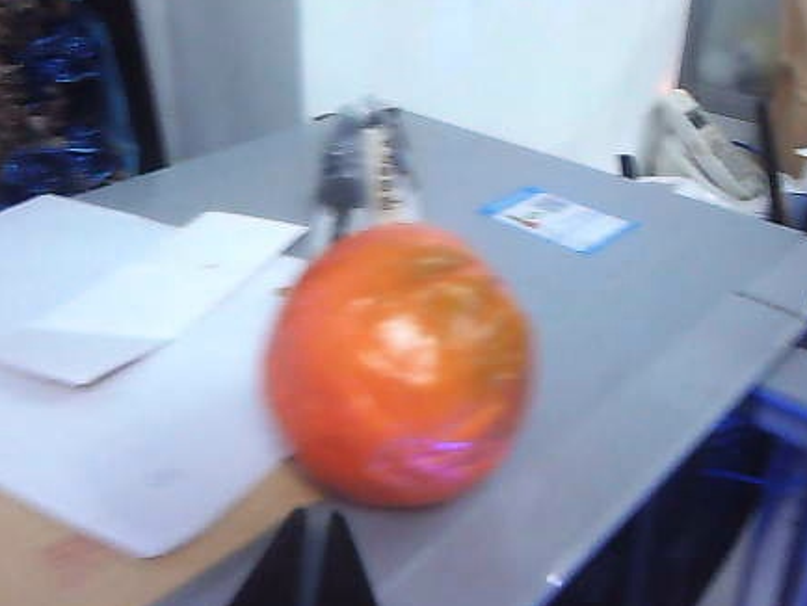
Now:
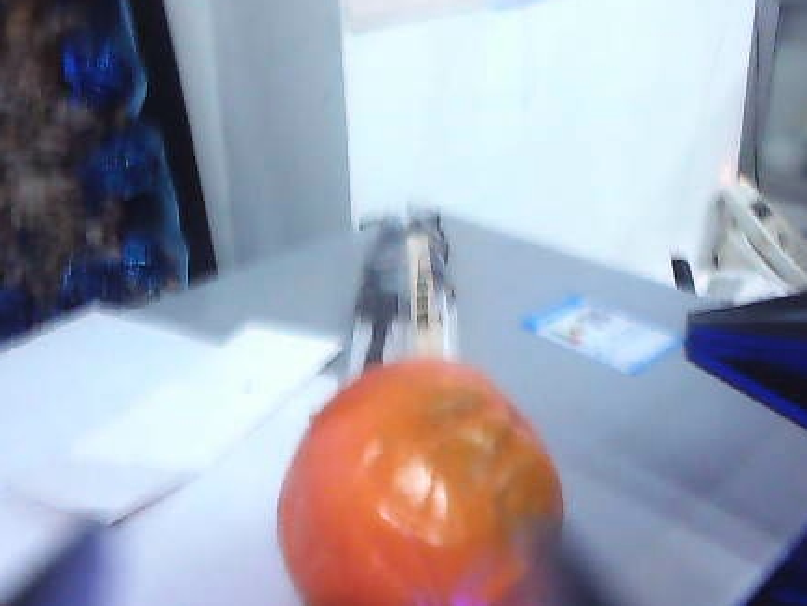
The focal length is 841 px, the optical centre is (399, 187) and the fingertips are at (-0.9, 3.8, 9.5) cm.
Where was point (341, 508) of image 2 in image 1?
[327, 356]
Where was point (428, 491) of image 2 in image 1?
[414, 338]
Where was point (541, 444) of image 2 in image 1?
[519, 299]
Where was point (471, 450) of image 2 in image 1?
[455, 302]
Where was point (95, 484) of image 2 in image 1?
[65, 352]
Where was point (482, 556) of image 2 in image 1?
[465, 395]
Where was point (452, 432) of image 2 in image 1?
[437, 286]
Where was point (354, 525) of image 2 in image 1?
[341, 370]
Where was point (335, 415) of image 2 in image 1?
[316, 276]
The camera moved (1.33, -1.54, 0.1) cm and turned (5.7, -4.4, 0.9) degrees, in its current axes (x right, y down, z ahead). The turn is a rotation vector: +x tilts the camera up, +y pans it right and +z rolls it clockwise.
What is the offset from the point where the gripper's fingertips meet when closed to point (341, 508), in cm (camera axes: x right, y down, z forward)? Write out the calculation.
In image 1: (327, 356)
Lens distortion: small
With the camera's turn undone = (327, 356) rotated by (-5.7, 4.4, -0.9) degrees = (394, 445)
Shift in y = 445 - 508 = -63 px
Pixels from centre = 445 - 187 = 258 px
Depth = (focal length · move down - pixels from centre · move ahead) / shift = (841 · (-1.54) - 258 · 0.1) / (-63) = (-1295.14 - 25.8) / (-63) = -1320.94 / (-63) = 21.0 cm
Right of the camera = (x - centre x) · depth / focal length = (341 - 399) · 21.0 / 841 = -1.4 cm
Down from the camera = (y - centre y) · depth / focal length = (508 - 187) · 21.0 / 841 = 8.0 cm
From the fingertips = (right, down, depth) - fingertips = (-1.4, 8.0, 21.0) - (-0.9, 3.8, 9.5) = (-0.5, 4.2, 11.5) cm
Would closing now pinch that exact spot? no
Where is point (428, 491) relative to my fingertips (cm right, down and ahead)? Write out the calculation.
In image 1: (414, 338)
Lens distortion: small
With the camera's turn undone = (414, 338) rotated by (-5.7, 4.4, -0.9) degrees = (483, 426)
Shift in y = 426 - 491 = -65 px
Pixels from centre = 426 - 187 = 239 px
Depth = (focal length · move down - pixels from centre · move ahead) / shift = (841 · (-1.54) - 239 · 0.1) / (-65) = (-1295.14 - 23.9) / (-65) = -1319.04 / (-65) = 20.3 cm
Right of the camera = (x - centre x) · depth / focal length = (428 - 399) · 20.3 / 841 = 0.7 cm
Down from the camera = (y - centre y) · depth / focal length = (491 - 187) · 20.3 / 841 = 7.3 cm
From the fingertips = (right, down, depth) - fingertips = (0.7, 7.3, 20.3) - (-0.9, 3.8, 9.5) = (1.6, 3.5, 10.8) cm
Would closing now pinch that exact spot? no
